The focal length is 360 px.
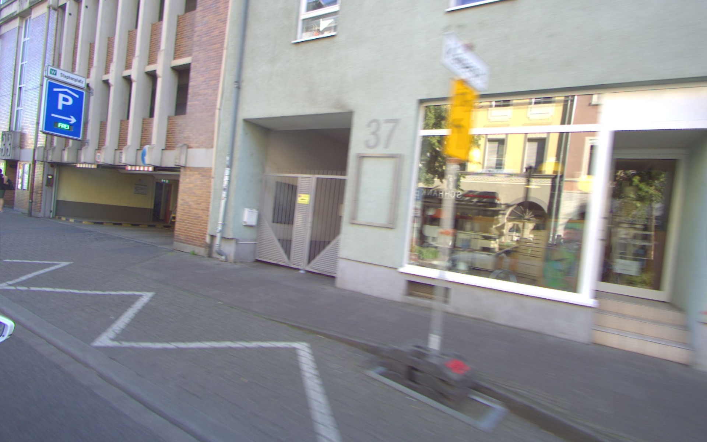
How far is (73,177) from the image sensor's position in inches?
605

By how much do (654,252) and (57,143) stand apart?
18.1 metres

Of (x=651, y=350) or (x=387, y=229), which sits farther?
(x=387, y=229)

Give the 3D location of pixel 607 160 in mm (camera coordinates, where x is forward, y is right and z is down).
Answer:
(4837, 3355, -900)

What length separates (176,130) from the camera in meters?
10.1

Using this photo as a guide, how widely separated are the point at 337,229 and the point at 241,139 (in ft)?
15.4

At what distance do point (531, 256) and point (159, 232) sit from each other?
41.9ft

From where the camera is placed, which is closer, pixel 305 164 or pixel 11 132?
pixel 305 164

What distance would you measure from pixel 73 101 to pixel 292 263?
9.60m

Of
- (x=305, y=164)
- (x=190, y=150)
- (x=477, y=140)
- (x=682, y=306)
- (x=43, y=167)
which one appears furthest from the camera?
(x=43, y=167)

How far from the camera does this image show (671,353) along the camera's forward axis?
4389mm

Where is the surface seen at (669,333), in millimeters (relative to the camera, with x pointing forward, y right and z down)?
(4625, 4007, 1255)

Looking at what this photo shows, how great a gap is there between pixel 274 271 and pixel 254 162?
2.59 metres

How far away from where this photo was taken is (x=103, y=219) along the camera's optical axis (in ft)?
54.0

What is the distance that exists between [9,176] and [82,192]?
13.9 feet

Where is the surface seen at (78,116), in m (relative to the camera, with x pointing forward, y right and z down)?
(11.85, -9.00, -3.58)

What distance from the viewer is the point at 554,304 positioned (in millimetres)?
4941

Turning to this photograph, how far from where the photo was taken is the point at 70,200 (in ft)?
50.4

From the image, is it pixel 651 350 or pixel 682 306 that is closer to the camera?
pixel 651 350

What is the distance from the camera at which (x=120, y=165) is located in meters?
11.4

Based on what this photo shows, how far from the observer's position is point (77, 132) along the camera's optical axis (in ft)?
38.9

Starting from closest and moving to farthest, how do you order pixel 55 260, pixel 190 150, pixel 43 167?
pixel 55 260, pixel 190 150, pixel 43 167

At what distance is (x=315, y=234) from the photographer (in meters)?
11.1
